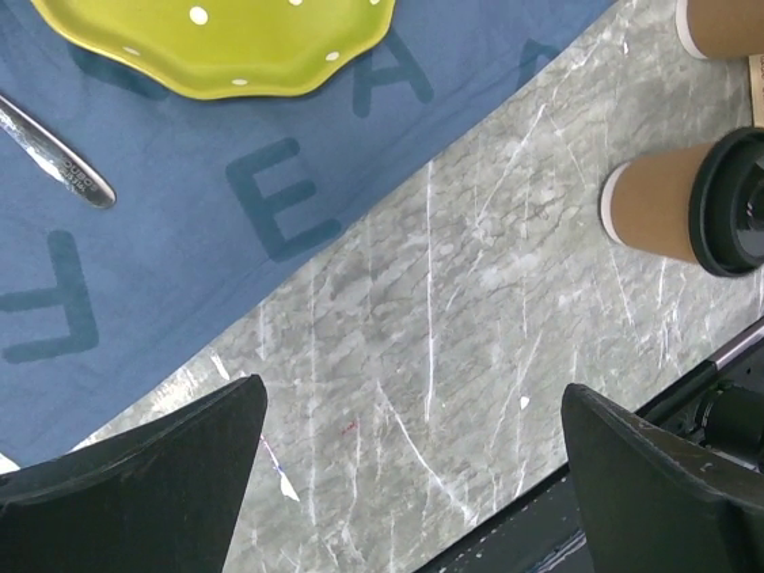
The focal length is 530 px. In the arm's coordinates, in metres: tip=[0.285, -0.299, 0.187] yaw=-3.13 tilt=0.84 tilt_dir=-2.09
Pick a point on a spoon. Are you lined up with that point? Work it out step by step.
Spoon: pixel (59, 162)
Spot straight below the gripper: (273, 311)
Offset right in the image ≈ -0.093 m
Offset up in the image ≈ 0.074 m
Image right, in the arm's axes = (cos(yaw), sin(yaw)) = (cos(-3.13), sin(-3.13)) = (-1.000, -0.012)
Image up, in the arm's axes = (-sin(yaw), cos(yaw)) = (0.012, -1.000)
Move = offset right · image right + offset up · image up = -0.093 · (-1.000, -0.012) + 0.074 · (0.012, -1.000) = (0.094, -0.073) m
Goal = tip + move = (0.285, -0.299) + (0.094, -0.073) = (0.379, -0.372) m
Distance to move = √(0.094² + (-0.073)²) = 0.119 m
Lined up (within 0.02 m)? 0.119 ≥ 0.02, so no
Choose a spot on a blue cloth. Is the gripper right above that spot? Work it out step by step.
Blue cloth: pixel (236, 189)
Spot straight below the gripper: (273, 311)
Offset right in the image ≈ -0.018 m
Offset up in the image ≈ 0.065 m
Image right, in the arm's axes = (cos(yaw), sin(yaw)) = (cos(-3.13), sin(-3.13)) = (-1.000, -0.012)
Image up, in the arm's axes = (-sin(yaw), cos(yaw)) = (0.012, -1.000)
Move = offset right · image right + offset up · image up = -0.018 · (-1.000, -0.012) + 0.065 · (0.012, -1.000) = (0.019, -0.065) m
Goal = tip + move = (0.285, -0.299) + (0.019, -0.065) = (0.304, -0.364) m
Distance to move = √(0.019² + (-0.065)²) = 0.068 m
Lined up (within 0.02 m)? 0.068 ≥ 0.02, so no
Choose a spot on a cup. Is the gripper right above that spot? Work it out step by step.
Cup: pixel (700, 204)
Spot straight below the gripper: (273, 311)
Offset right in the image ≈ 0.223 m
Offset up in the image ≈ 0.061 m
Image right, in the arm's axes = (cos(yaw), sin(yaw)) = (cos(-3.13), sin(-3.13)) = (-1.000, -0.012)
Image up, in the arm's axes = (-sin(yaw), cos(yaw)) = (0.012, -1.000)
Move = offset right · image right + offset up · image up = 0.223 · (-1.000, -0.012) + 0.061 · (0.012, -1.000) = (-0.222, -0.064) m
Goal = tip + move = (0.285, -0.299) + (-0.222, -0.064) = (0.063, -0.363) m
Distance to move = √((-0.222)² + (-0.064)²) = 0.231 m
Lined up (within 0.02 m)? 0.231 ≥ 0.02, so no
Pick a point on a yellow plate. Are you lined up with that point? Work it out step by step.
Yellow plate: pixel (206, 48)
Spot straight below the gripper: (273, 311)
Offset right in the image ≈ -0.030 m
Offset up in the image ≈ 0.129 m
Image right, in the arm's axes = (cos(yaw), sin(yaw)) = (cos(-3.13), sin(-3.13)) = (-1.000, -0.012)
Image up, in the arm's axes = (-sin(yaw), cos(yaw)) = (0.012, -1.000)
Move = offset right · image right + offset up · image up = -0.030 · (-1.000, -0.012) + 0.129 · (0.012, -1.000) = (0.032, -0.129) m
Goal = tip + move = (0.285, -0.299) + (0.032, -0.129) = (0.317, -0.428) m
Distance to move = √(0.032² + (-0.129)²) = 0.133 m
Lined up (within 0.02 m)? 0.133 ≥ 0.02, so no
